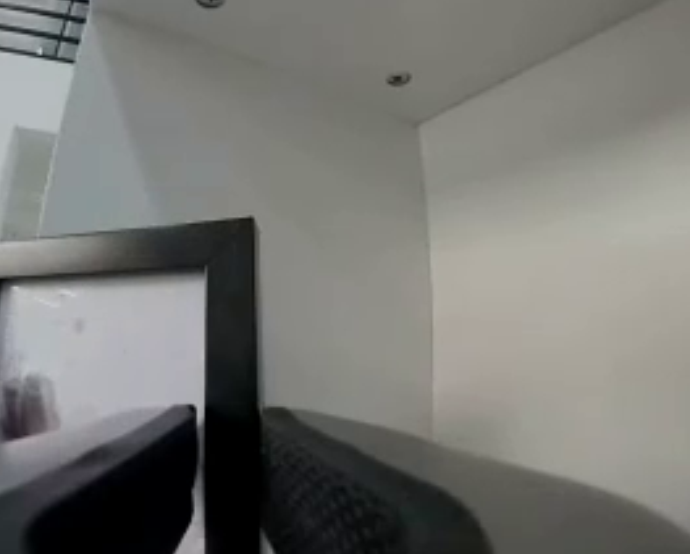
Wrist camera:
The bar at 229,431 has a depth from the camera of 0.110m.
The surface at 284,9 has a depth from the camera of 0.169m.
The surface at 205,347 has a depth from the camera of 0.111m.
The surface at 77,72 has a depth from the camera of 0.139m.
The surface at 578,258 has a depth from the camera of 0.208m.
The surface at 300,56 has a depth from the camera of 0.208m.
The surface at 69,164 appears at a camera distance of 0.137m.
